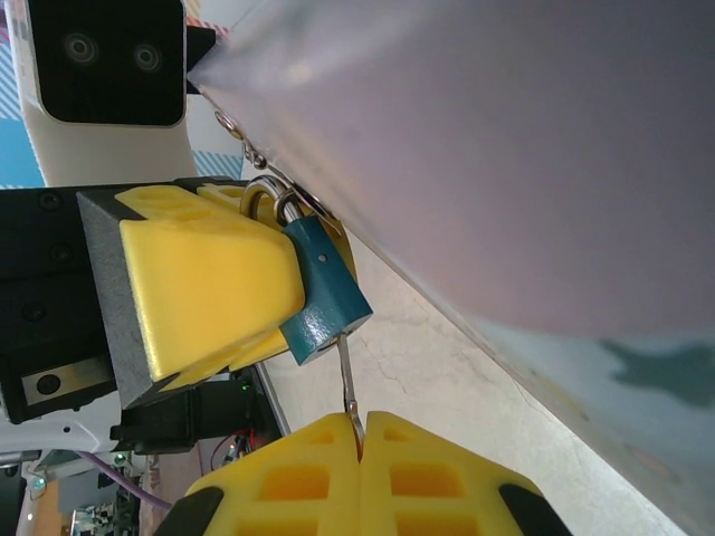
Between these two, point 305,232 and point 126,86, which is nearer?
point 305,232

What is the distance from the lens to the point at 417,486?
73mm

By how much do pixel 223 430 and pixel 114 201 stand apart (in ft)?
1.382

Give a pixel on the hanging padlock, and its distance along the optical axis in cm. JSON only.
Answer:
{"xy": [324, 292], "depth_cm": 8.6}

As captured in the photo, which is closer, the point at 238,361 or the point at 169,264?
the point at 169,264

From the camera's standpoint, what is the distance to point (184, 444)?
44.7 centimetres

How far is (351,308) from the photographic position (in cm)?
8.5

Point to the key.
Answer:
(348, 385)

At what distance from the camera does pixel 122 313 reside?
100mm

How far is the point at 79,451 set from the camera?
0.402 m

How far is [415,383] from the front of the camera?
0.806 ft

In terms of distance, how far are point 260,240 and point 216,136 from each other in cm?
63.4

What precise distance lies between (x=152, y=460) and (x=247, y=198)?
2.667 ft

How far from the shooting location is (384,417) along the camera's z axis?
0.086 m

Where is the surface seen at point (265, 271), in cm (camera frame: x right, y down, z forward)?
(-1.7, 0.0, 8.7)

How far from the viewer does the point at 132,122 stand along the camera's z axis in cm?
14.0

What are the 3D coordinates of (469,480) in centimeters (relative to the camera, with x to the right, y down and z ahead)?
(1.7, 3.1, 6.4)

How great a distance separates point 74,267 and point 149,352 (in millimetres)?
56
